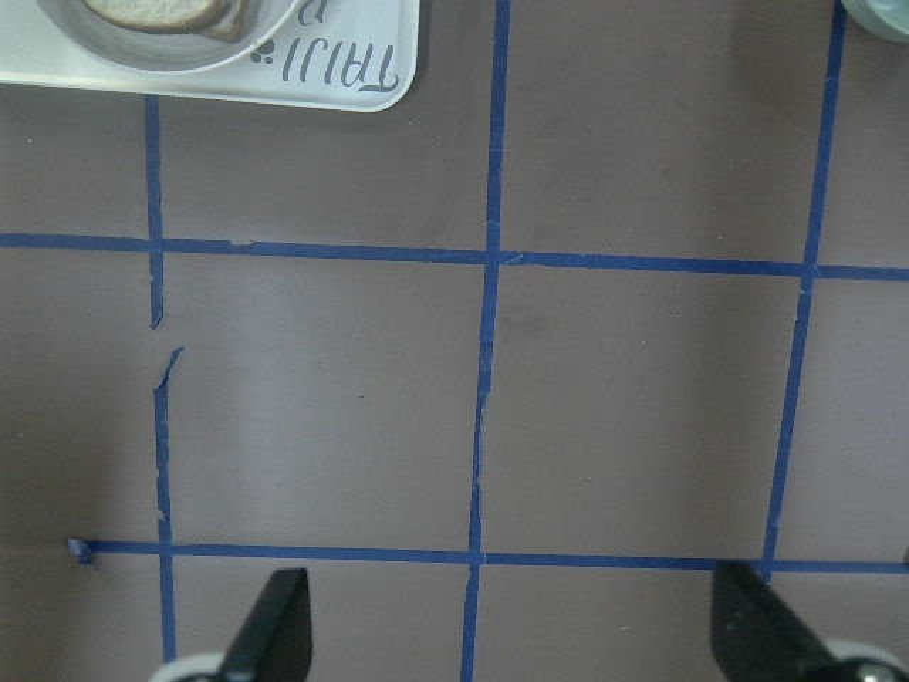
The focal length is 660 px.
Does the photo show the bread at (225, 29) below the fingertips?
No.
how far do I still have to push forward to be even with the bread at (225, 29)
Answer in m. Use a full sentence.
In the gripper's forward direction, the gap from the tips to the bread at (225, 29) measures 0.309 metres.
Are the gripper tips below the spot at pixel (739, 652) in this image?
No.
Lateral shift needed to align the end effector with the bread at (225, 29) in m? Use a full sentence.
The lateral offset of the bread at (225, 29) from the gripper fingertips is 0.169 metres to the left.
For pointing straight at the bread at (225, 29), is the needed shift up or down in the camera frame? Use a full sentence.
In image space, the end effector points at the bread at (225, 29) after moving up.
